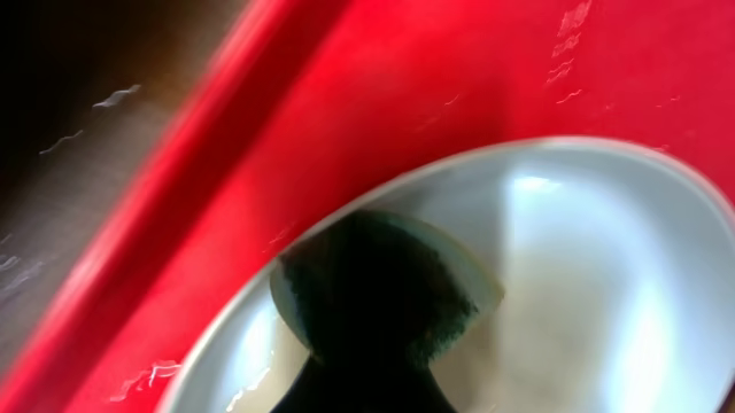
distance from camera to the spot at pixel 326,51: 0.08 metres
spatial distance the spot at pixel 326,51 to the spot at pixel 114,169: 0.05 metres
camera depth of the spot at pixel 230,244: 0.09 metres
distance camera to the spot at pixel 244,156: 0.08 metres
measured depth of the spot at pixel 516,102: 0.10 metres
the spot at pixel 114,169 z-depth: 0.08 metres
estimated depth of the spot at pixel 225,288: 0.09 metres
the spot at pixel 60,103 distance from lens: 0.07 metres
